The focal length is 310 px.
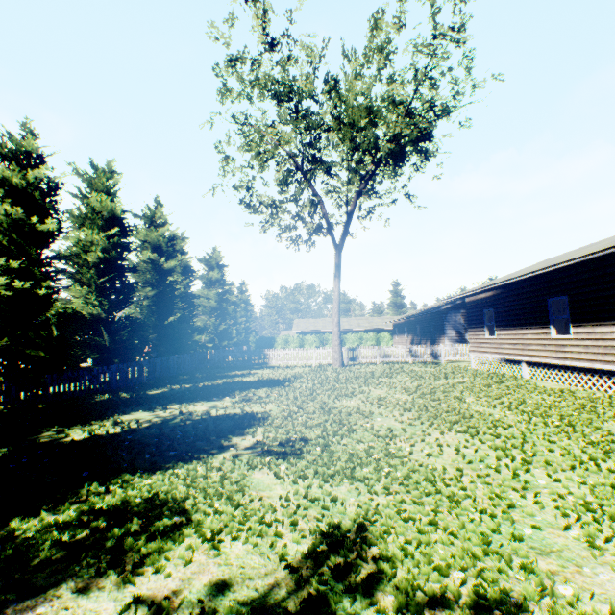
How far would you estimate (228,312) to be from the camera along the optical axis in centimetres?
3738

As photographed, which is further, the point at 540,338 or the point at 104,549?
the point at 540,338

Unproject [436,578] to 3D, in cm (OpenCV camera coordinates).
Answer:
(114, 239, 271)

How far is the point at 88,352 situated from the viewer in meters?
15.4

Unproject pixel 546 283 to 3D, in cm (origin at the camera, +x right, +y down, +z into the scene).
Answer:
(977, -96, 1259)

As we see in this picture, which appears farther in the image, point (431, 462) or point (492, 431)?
point (492, 431)

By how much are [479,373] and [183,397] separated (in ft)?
46.8

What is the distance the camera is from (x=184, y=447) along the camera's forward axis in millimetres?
6293

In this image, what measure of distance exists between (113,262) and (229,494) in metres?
16.0

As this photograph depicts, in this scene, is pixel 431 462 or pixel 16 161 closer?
pixel 431 462

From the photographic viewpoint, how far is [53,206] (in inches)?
512

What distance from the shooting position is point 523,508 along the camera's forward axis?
3.80 metres

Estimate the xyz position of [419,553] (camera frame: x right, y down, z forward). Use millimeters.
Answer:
(1115, 2455, 3062)

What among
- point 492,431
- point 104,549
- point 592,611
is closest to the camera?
point 592,611

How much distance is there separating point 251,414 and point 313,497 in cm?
482

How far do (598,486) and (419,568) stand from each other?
3.29m

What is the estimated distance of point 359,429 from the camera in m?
7.13

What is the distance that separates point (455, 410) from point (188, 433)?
704 cm

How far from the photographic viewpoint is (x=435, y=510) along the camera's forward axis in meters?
3.69

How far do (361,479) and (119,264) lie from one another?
17.5 m

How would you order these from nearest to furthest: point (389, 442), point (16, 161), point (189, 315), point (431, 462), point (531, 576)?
point (531, 576) → point (431, 462) → point (389, 442) → point (16, 161) → point (189, 315)

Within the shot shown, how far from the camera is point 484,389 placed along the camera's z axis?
1147cm

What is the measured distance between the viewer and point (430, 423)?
23.8 ft
